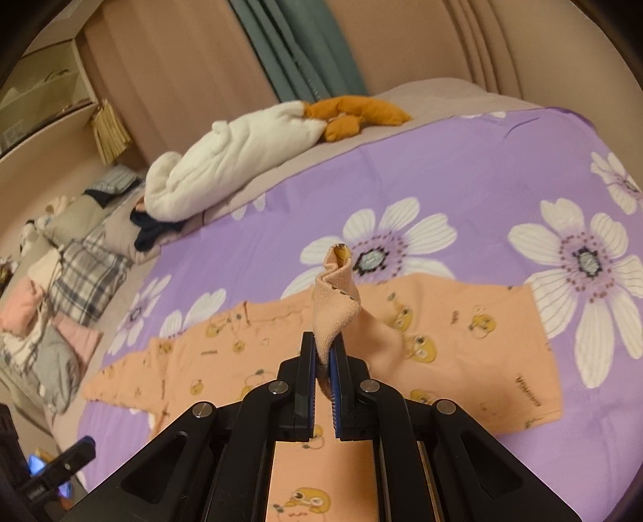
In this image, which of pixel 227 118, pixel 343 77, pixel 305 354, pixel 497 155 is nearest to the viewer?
pixel 305 354

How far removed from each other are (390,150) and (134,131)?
1.65 meters

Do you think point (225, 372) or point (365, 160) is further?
point (365, 160)

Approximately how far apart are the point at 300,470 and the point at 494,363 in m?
0.18

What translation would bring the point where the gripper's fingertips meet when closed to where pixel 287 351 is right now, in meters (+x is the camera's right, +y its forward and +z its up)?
(-0.037, 0.132, -0.046)

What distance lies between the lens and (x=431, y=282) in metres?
0.23

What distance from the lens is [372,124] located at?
60.2 centimetres

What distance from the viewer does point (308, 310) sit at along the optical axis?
29.2 centimetres

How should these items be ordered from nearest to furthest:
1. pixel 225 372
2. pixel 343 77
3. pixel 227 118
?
pixel 225 372 → pixel 343 77 → pixel 227 118

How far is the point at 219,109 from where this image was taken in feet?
3.39

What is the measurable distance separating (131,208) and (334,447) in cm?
112.5

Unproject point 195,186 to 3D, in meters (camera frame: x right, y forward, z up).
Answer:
(-0.310, 0.528, 0.222)

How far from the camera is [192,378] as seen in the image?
282 mm

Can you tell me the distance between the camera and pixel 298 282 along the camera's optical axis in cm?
34.1

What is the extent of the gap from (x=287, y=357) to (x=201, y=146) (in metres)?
0.59

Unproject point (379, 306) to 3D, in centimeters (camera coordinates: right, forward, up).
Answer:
(6.1, 25.1, -3.2)

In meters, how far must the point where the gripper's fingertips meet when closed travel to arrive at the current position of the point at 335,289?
0.03

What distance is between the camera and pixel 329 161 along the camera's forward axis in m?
0.47

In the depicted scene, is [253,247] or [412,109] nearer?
[253,247]

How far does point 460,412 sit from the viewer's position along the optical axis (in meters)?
0.06

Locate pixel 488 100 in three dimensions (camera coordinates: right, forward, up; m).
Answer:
(0.465, 0.440, 0.488)

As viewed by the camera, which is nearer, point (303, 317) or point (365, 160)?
point (303, 317)

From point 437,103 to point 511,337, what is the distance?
29.57 inches

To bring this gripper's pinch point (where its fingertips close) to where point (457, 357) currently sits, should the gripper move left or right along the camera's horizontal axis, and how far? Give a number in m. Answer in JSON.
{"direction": "right", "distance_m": 0.114}

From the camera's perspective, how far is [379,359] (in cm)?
16.6

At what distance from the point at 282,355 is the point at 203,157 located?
51.8 cm

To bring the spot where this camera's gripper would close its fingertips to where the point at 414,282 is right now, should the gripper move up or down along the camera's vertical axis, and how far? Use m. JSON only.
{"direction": "up", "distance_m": 0.030}
